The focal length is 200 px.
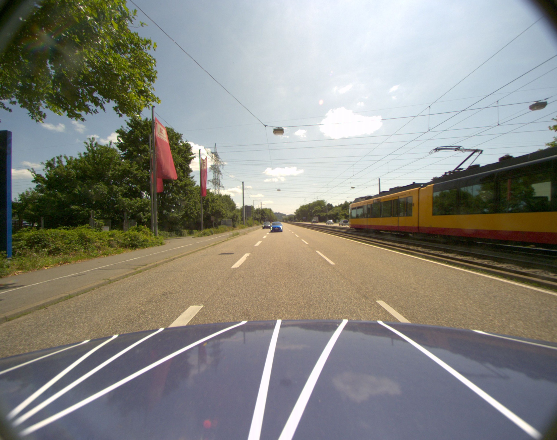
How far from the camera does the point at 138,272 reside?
665cm

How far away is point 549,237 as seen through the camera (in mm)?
6246

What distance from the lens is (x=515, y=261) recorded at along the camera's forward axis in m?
6.80

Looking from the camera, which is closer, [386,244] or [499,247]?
[499,247]

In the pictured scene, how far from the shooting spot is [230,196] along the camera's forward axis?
2343 inches

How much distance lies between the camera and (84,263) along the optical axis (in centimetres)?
818

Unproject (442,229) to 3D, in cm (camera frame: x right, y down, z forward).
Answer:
(868, 38, 1044)

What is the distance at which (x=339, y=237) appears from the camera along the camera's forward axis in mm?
16647

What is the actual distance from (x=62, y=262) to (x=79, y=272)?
58.3 inches

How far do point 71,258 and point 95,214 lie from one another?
1052cm

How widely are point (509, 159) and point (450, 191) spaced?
2356 mm

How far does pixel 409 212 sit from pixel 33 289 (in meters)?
17.3

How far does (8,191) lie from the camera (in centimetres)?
664

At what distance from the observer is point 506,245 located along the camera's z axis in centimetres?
765

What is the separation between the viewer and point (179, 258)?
9107mm

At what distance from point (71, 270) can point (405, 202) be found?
17585 mm

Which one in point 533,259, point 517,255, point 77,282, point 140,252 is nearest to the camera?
point 77,282

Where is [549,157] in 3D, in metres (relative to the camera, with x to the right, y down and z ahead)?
(8.81, -2.12, 6.38)

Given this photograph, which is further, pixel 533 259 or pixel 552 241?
pixel 533 259

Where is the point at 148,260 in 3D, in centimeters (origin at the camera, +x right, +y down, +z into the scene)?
(-582, 171, 866)

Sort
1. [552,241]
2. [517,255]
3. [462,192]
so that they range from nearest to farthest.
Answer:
[552,241] → [517,255] → [462,192]

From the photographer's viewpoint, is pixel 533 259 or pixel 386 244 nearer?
pixel 533 259

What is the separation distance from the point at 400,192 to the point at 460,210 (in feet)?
16.5
